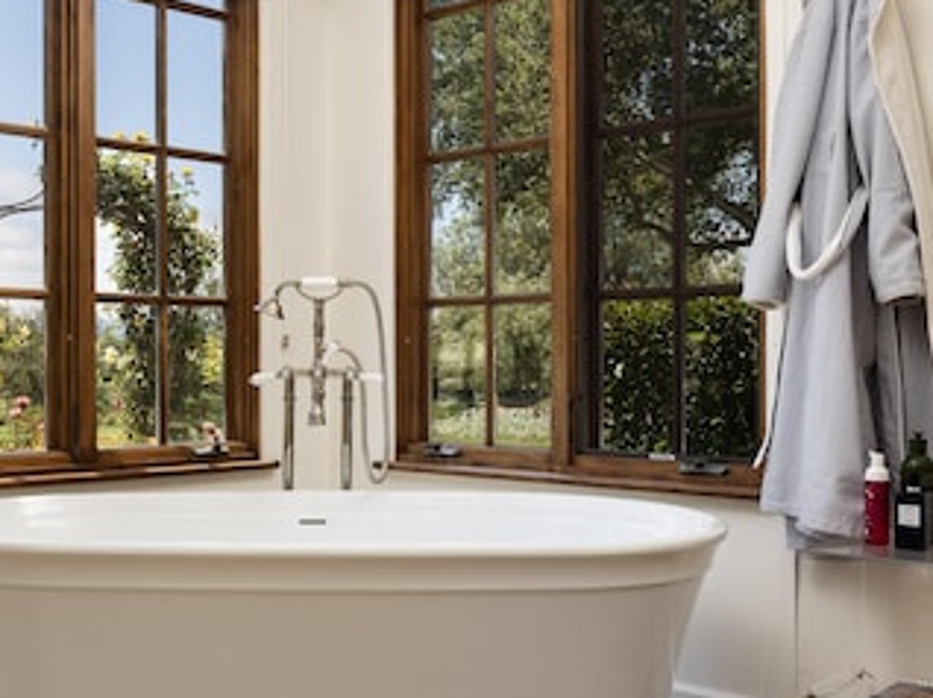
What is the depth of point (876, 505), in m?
2.668
